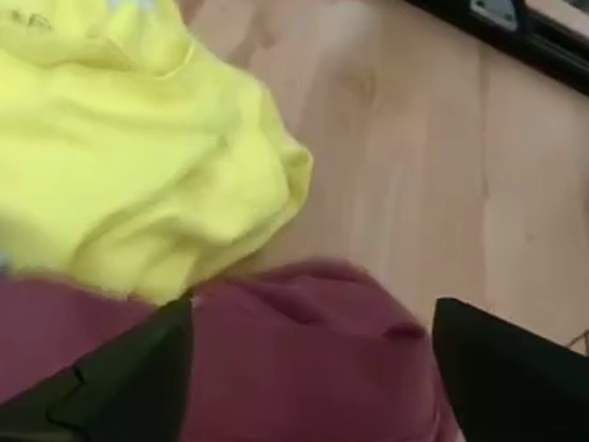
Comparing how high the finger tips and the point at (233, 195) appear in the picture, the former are lower.
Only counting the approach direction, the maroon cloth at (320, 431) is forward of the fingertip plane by 2in.
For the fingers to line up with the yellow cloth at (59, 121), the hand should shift 4in left.
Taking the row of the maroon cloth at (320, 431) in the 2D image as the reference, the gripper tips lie above it.
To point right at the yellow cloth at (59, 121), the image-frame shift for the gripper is up.
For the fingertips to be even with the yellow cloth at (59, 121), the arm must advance 5in.
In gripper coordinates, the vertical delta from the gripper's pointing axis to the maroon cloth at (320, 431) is 3in down.
